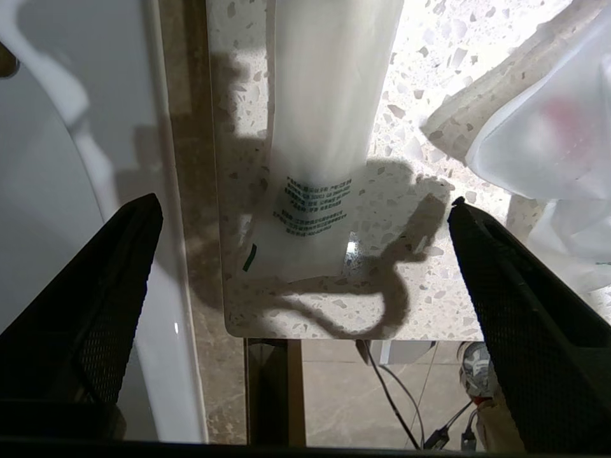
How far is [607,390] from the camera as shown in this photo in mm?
70

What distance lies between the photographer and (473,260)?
0.112 meters

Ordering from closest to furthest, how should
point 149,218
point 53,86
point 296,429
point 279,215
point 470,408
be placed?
point 149,218, point 279,215, point 53,86, point 296,429, point 470,408

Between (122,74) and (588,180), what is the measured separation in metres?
0.317

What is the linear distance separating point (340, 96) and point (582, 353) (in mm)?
78

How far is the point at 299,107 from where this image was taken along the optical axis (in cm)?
11.3

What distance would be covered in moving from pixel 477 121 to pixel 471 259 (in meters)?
0.044

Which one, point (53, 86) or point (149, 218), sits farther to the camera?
point (53, 86)

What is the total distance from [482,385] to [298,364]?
0.598 m

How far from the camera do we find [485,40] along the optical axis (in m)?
0.117

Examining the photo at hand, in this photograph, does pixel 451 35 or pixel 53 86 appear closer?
pixel 451 35

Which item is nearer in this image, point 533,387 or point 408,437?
point 533,387

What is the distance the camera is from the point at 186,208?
0.410 m

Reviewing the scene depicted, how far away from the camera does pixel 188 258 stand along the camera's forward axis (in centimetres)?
44.5

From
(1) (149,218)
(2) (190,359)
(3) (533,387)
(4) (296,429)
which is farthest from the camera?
(4) (296,429)

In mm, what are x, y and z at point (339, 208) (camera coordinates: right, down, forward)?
(10, -6, 127)

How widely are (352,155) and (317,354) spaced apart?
1.285m

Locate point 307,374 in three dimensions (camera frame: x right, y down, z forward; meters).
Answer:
(0.003, 0.485, 1.368)

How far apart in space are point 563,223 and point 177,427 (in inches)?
22.14

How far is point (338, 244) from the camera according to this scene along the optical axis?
0.455ft

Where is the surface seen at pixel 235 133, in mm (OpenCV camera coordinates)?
(-22, -29, 126)

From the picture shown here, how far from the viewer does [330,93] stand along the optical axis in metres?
0.110

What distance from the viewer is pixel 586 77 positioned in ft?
0.374
